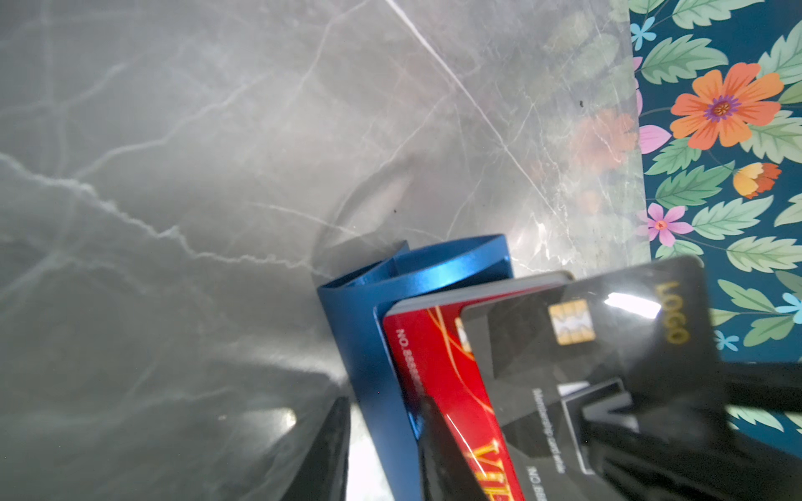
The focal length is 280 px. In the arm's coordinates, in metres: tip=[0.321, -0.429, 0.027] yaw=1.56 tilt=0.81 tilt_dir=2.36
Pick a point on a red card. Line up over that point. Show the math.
Red card: at (437, 368)
Going straight down, the gripper lands at: (383, 413)
Offset right in the picture ≈ 0.004 m
Offset up in the picture ≈ 0.018 m
Picture right, in the arm's axes = (cos(yaw), sin(yaw)) = (cos(1.56), sin(1.56)) = (0.011, 1.000)
Picture up, in the arm's axes = (-sin(yaw), cos(yaw)) = (-1.000, 0.011)
Move = offset right × picture right + offset up × picture up = 0.004 × (0.011, 1.000) + 0.018 × (-1.000, 0.011) = (-0.018, 0.004) m
Target = tip + move = (0.321, -0.429) + (-0.018, 0.004) = (0.303, -0.425) m
Distance to move = √((-0.018)² + 0.004²) = 0.018 m
Already lined up (within 0.02 m)? 0.018 < 0.02, so yes
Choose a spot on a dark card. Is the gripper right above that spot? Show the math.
Dark card: at (608, 347)
Going straight down, the gripper lands at: (383, 413)
Offset right in the picture ≈ 0.027 m
Offset up in the picture ≈ 0.026 m
Picture right, in the arm's axes = (cos(yaw), sin(yaw)) = (cos(1.56), sin(1.56)) = (0.011, 1.000)
Picture up, in the arm's axes = (-sin(yaw), cos(yaw)) = (-1.000, 0.011)
Move = offset right × picture right + offset up × picture up = 0.027 × (0.011, 1.000) + 0.026 × (-1.000, 0.011) = (-0.026, 0.027) m
Target = tip + move = (0.321, -0.429) + (-0.026, 0.027) = (0.295, -0.402) m
Distance to move = √((-0.026)² + 0.027²) = 0.037 m
Lined up (within 0.02 m)? 0.037 ≥ 0.02, so no
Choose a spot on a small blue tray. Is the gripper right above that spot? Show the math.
Small blue tray: at (369, 312)
Going straight down, the gripper lands at: (383, 413)
Offset right in the picture ≈ -0.012 m
Offset up in the picture ≈ 0.033 m
Picture right, in the arm's axes = (cos(yaw), sin(yaw)) = (cos(1.56), sin(1.56)) = (0.011, 1.000)
Picture up, in the arm's axes = (-sin(yaw), cos(yaw)) = (-1.000, 0.011)
Move = offset right × picture right + offset up × picture up = -0.012 × (0.011, 1.000) + 0.033 × (-1.000, 0.011) = (-0.033, -0.012) m
Target = tip + move = (0.321, -0.429) + (-0.033, -0.012) = (0.288, -0.441) m
Distance to move = √((-0.033)² + (-0.012)²) = 0.035 m
Lined up (within 0.02 m)? 0.035 ≥ 0.02, so no
